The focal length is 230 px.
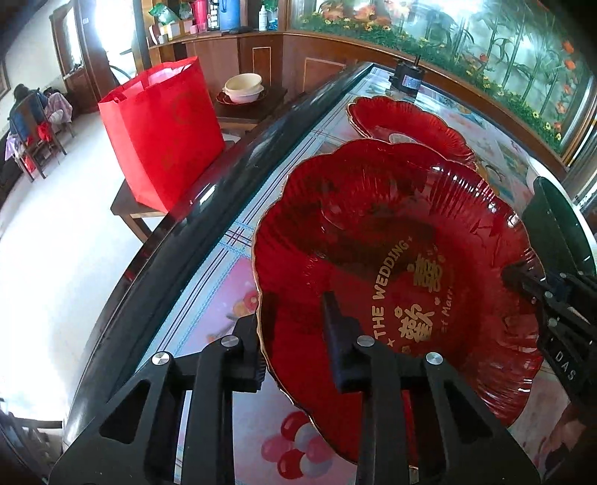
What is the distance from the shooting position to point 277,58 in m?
0.96

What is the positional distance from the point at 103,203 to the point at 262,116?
119.2cm

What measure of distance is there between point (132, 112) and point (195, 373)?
15.93 inches

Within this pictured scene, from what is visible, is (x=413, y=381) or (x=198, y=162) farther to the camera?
(x=198, y=162)

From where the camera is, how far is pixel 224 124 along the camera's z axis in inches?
28.13

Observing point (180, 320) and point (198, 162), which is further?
point (198, 162)

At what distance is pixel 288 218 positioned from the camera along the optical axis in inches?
5.05

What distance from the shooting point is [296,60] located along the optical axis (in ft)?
3.13

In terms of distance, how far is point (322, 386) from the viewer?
0.09 metres

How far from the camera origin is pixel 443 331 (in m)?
0.12

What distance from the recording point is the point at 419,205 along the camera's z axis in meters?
0.15

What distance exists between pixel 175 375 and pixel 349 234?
121 mm

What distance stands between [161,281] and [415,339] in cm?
15.8

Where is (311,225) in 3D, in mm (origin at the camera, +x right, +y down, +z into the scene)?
(9, -11, 135)

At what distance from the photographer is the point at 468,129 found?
0.29 meters

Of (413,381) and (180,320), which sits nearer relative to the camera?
(413,381)

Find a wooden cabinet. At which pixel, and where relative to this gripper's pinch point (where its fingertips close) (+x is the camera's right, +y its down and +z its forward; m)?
[238,56], offset (-0.299, -1.032, 0.756)

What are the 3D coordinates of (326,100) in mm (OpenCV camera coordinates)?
(41, -193, 263)
